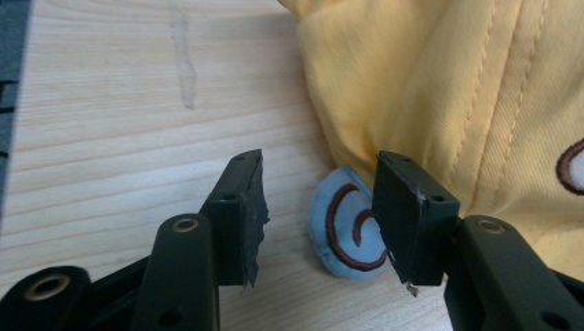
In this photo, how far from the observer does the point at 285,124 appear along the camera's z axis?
157 millimetres

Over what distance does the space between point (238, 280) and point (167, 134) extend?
0.095 meters

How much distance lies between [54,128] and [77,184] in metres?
0.033

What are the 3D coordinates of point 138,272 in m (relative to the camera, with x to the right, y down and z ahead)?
(-0.034, 0.024, 0.066)

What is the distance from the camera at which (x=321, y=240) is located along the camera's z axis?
123 mm

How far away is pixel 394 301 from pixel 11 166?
0.582 ft

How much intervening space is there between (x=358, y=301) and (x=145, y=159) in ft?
0.376

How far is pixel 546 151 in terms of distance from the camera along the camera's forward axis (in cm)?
9.3

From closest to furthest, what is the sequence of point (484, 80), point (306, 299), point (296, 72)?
1. point (484, 80)
2. point (306, 299)
3. point (296, 72)

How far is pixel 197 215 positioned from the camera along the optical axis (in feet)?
0.243

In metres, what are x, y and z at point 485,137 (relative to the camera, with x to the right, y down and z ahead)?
(0.065, -0.010, 0.100)

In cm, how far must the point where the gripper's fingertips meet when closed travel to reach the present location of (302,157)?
3.8

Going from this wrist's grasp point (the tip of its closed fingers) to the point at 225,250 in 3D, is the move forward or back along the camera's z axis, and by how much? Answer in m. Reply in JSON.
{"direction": "back", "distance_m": 0.036}

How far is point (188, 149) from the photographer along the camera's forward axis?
14.5 cm

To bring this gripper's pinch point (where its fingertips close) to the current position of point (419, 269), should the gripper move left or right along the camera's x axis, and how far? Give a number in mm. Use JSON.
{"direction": "right", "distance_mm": 24}

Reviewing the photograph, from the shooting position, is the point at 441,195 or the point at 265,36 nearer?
the point at 441,195

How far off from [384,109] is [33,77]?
0.176 metres

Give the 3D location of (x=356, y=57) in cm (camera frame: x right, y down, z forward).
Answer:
(2.6, -4.4, 12.1)

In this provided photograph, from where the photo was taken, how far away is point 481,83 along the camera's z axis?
97mm

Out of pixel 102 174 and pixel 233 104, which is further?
pixel 233 104

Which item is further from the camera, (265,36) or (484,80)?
(265,36)

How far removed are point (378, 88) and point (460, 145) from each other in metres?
0.041

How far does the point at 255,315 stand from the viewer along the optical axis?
117mm

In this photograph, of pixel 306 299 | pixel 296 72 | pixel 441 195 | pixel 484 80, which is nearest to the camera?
pixel 441 195

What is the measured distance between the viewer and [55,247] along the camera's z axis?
0.394 ft

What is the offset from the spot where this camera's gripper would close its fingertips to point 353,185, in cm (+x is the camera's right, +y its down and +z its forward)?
(1.5, 0.1, 0.8)

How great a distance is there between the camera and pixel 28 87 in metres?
0.151
